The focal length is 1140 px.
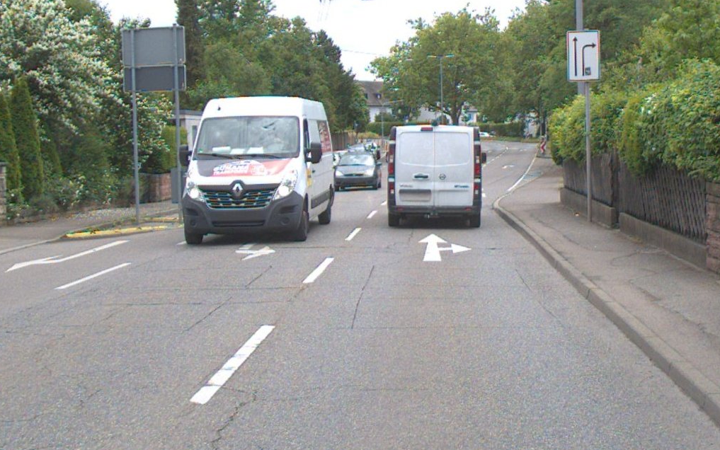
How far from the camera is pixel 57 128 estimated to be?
94.0 ft

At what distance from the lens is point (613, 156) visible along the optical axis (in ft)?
64.6

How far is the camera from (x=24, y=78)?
92.4 ft

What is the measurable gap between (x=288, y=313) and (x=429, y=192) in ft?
36.5

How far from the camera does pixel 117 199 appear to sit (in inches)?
1279

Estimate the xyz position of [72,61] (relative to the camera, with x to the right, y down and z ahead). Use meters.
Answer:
(-7.01, -3.85, 28.58)

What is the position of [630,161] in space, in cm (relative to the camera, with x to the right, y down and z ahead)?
(396, -87, 1646)

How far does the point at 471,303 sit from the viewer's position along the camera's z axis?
1115cm

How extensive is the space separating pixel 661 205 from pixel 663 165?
581 millimetres

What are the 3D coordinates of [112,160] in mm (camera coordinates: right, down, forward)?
(-7070, -1779, 33663)

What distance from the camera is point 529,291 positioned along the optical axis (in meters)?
12.1

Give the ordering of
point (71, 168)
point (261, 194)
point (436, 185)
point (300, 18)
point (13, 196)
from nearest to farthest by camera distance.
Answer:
point (261, 194) → point (436, 185) → point (13, 196) → point (71, 168) → point (300, 18)

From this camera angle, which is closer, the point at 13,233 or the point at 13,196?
the point at 13,233

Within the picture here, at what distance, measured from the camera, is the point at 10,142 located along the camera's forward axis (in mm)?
25023

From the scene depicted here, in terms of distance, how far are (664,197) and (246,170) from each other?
23.8 ft

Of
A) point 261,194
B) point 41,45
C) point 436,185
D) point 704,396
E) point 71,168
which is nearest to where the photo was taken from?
point 704,396

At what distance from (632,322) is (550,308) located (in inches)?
67.1

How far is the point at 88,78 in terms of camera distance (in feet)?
97.1

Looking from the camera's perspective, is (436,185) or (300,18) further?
(300,18)

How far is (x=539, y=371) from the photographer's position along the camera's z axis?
7.69 meters

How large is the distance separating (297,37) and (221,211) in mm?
55135

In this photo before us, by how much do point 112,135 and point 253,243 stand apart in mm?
12753

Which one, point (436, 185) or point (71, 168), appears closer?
point (436, 185)
